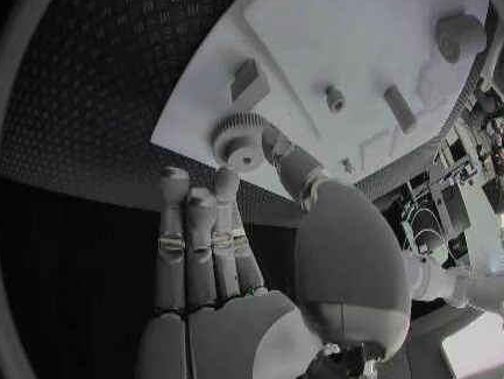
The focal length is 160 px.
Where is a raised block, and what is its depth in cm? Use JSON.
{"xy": [250, 81], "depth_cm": 7.6}
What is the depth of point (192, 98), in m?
0.098
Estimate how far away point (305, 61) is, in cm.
8.2
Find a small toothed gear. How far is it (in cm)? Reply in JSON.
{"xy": [238, 140], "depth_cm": 12.7}
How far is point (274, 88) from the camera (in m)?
0.108
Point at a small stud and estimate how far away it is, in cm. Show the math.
Pixel: (333, 98)
Endpoints: (329, 85), (339, 111)
Size in the image = √((339 − 329)² + (111 − 85)²) = 28 px
True size ≈ 1.7 cm
Distance from the camera = focal length × true size ÷ size in the image = 160 × 1.7 ÷ 28 = 9.7 cm
